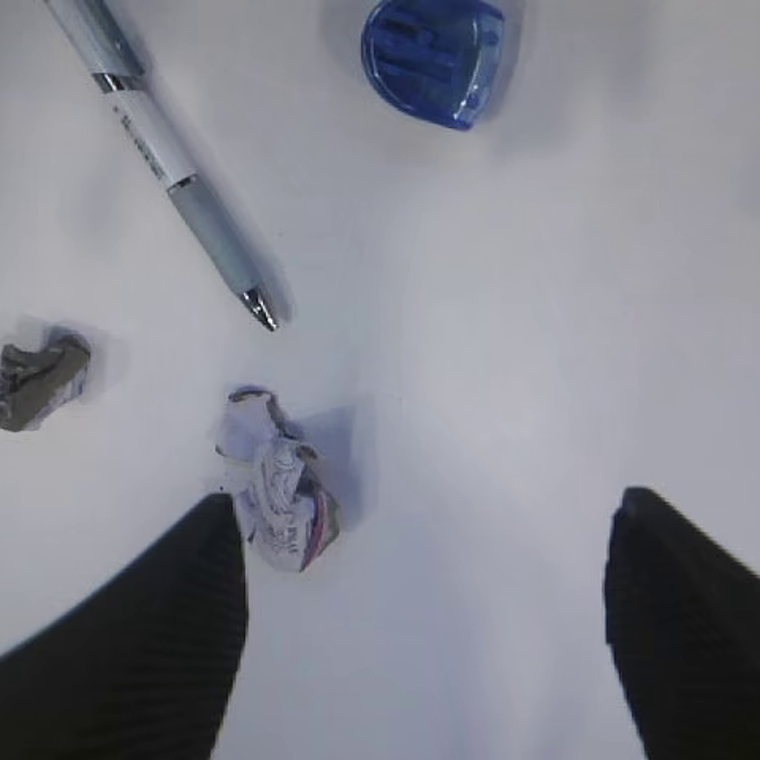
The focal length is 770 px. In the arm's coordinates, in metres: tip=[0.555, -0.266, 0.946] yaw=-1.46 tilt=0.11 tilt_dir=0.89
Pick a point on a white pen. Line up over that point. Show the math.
White pen: pixel (89, 24)
Going straight down, the gripper lands at: (446, 272)
Gap right in the image: about -0.109 m
Gap up in the image: about 0.077 m
Image right, in the arm's axes = (cos(yaw), sin(yaw)) = (cos(-1.46), sin(-1.46)) = (0.111, -0.994)
Image up, in the arm's axes = (-sin(yaw), cos(yaw)) = (0.994, 0.111)
Move = gap right * image right + gap up * image up = -0.109 * (0.111, -0.994) + 0.077 * (0.994, 0.111) = (0.064, 0.117) m
Target = tip + move = (0.555, -0.266) + (0.064, 0.117) = (0.619, -0.149) m
Distance to move = sqrt(0.064^2 + 0.117^2) = 0.133 m
Lined up to begin with (within 0.02 m)? 0.133 >= 0.02, so no
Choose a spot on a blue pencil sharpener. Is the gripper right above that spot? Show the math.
Blue pencil sharpener: pixel (431, 51)
Going straight down, the gripper lands at: (446, 272)
Gap right in the image: about -0.005 m
Gap up in the image: about 0.069 m
Image right, in the arm's axes = (cos(yaw), sin(yaw)) = (cos(-1.46), sin(-1.46)) = (0.111, -0.994)
Image up, in the arm's axes = (-sin(yaw), cos(yaw)) = (0.994, 0.111)
Move = gap right * image right + gap up * image up = -0.005 * (0.111, -0.994) + 0.069 * (0.994, 0.111) = (0.068, 0.013) m
Target = tip + move = (0.555, -0.266) + (0.068, 0.013) = (0.623, -0.253) m
Distance to move = sqrt(0.068^2 + 0.013^2) = 0.069 m
Lined up (within 0.02 m)? 0.069 >= 0.02, so no
